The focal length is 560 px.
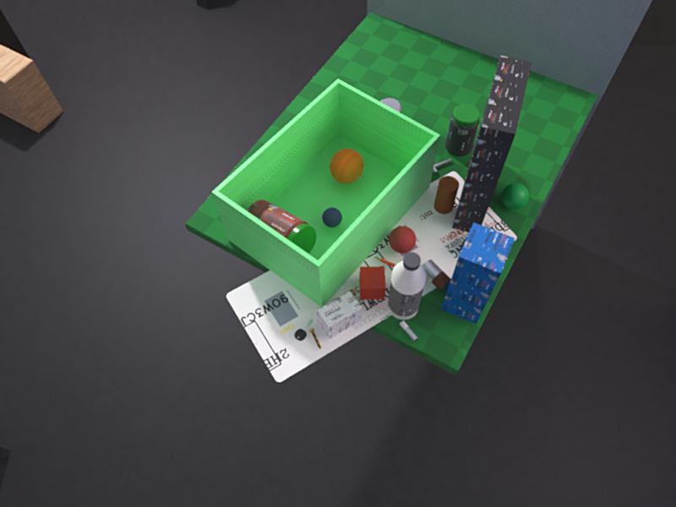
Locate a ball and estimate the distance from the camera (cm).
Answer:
(332, 217), 117.9 cm

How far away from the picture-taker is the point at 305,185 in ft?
4.172

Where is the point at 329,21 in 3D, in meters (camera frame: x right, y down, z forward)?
(-0.039, -1.025, 2.492)

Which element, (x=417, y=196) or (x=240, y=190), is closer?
(x=240, y=190)

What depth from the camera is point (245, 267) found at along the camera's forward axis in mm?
1866

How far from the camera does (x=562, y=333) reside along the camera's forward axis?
68.18 inches

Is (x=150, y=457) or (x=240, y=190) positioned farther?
(x=150, y=457)

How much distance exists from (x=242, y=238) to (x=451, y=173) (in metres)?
0.500

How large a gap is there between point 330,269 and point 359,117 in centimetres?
39.2

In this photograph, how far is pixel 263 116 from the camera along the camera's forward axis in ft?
7.251

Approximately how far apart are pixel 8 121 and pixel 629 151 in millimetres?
2385

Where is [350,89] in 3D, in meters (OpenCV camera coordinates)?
(0.026, -0.346, 1.192)

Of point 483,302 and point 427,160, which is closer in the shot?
point 483,302

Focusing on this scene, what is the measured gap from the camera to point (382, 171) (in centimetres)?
128.8

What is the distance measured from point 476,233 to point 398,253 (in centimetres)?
25.0

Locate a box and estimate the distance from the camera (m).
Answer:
[477,272], 0.950 m

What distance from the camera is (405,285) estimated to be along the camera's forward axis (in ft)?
3.250

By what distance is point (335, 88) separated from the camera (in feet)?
3.951

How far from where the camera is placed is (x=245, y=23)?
2.495m
